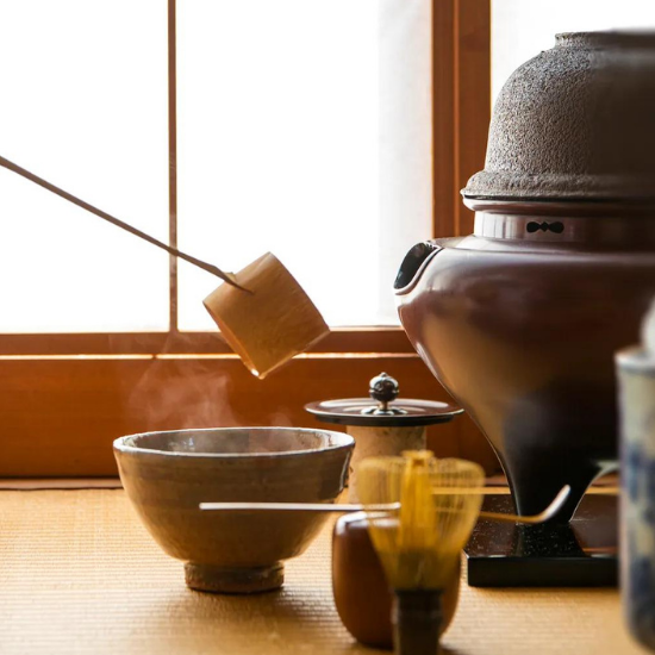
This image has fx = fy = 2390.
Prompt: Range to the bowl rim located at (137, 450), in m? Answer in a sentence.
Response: From the lens, the bowl rim located at (137, 450) is about 1.186m away.

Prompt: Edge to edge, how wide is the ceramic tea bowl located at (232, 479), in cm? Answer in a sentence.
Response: The real-world width of the ceramic tea bowl located at (232, 479) is close to 10.5cm.

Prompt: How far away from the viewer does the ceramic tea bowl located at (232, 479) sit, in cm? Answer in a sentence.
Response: Looking through the camera, the ceramic tea bowl located at (232, 479) is about 116.8cm away.

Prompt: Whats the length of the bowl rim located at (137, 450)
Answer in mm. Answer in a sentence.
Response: The real-world length of the bowl rim located at (137, 450) comes to approximately 122mm.

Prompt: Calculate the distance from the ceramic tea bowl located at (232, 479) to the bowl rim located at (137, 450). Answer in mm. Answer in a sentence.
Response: The straight-line distance between the ceramic tea bowl located at (232, 479) and the bowl rim located at (137, 450) is 51mm.

